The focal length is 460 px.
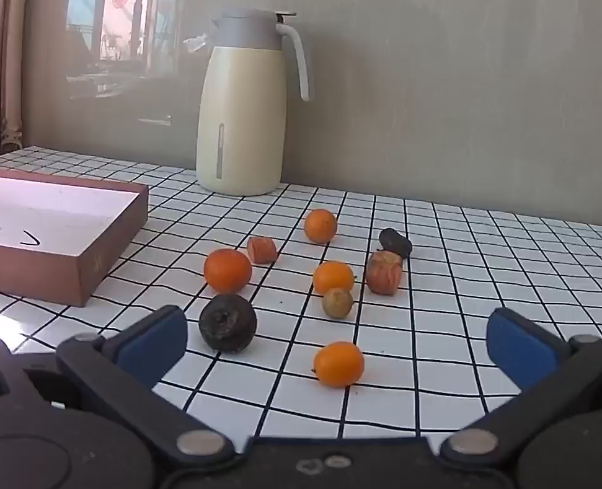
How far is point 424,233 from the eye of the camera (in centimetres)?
60.4

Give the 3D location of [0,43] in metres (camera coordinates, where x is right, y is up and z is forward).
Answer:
(-0.657, 0.406, 0.768)

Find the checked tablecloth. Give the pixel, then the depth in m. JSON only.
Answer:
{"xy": [537, 264], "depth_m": 0.526}

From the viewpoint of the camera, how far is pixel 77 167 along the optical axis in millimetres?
737

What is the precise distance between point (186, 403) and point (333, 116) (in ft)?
1.901

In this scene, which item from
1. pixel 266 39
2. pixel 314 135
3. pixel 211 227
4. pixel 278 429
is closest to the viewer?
pixel 278 429

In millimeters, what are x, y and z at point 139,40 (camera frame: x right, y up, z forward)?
(-308, 370, 764)

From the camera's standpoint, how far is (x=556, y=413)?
6.1 cm

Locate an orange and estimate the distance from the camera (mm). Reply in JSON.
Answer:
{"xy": [338, 364], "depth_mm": 296}

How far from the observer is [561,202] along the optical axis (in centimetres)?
71.6

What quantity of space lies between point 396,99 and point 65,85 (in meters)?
0.661

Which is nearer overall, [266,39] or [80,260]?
[80,260]

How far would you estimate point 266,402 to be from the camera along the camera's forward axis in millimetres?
285

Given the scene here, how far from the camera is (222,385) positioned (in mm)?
296

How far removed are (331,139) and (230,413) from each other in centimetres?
57.1

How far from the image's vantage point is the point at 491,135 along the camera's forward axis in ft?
2.309

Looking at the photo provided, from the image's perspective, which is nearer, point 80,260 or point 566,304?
point 80,260

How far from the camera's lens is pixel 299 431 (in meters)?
0.262

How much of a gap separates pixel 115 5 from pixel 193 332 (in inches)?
27.94
